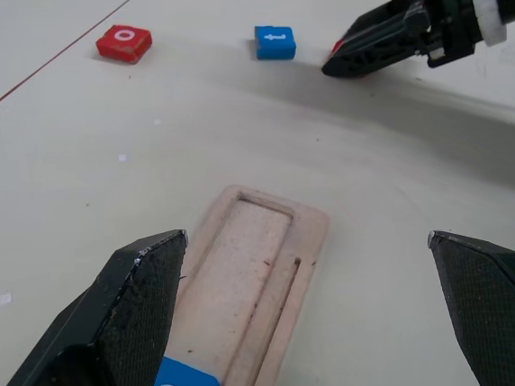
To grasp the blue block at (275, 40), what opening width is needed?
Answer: 0.029 m
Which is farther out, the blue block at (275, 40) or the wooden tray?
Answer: the blue block
